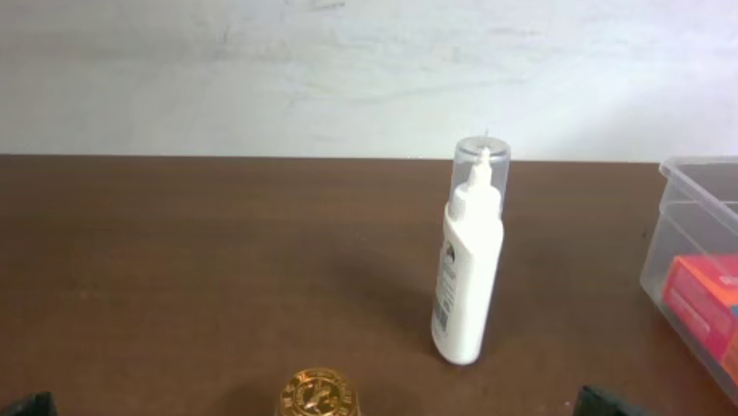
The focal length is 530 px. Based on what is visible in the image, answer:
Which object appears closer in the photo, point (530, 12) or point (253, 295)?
point (253, 295)

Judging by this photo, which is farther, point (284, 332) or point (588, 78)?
point (588, 78)

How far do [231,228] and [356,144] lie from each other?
210 millimetres

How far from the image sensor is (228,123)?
61.8 centimetres

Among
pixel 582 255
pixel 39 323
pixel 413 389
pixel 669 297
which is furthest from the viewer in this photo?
pixel 582 255

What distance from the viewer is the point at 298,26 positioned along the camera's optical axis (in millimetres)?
569

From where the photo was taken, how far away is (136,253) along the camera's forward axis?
44.3cm

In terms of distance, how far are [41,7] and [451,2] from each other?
44.7 cm

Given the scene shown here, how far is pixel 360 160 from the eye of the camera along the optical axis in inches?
25.14

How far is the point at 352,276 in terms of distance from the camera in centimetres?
42.7

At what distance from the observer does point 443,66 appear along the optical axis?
23.35 inches

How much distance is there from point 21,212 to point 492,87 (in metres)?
0.518

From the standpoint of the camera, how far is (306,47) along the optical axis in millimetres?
580

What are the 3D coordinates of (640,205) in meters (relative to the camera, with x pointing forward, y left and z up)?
(0.557, -0.275, 0.002)

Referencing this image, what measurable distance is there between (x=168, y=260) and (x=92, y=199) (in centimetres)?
16.1

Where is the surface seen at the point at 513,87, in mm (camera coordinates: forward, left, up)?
(606, -159, 133)

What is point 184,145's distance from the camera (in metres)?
0.631

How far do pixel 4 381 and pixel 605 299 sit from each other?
42.9 centimetres

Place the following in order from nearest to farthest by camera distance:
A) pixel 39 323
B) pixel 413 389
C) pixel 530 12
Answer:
1. pixel 413 389
2. pixel 39 323
3. pixel 530 12

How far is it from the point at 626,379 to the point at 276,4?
1.545 feet

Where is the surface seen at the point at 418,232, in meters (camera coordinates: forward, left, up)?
(0.491, -0.044, -0.023)

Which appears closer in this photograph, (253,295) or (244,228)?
(253,295)

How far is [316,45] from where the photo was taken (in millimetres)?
580
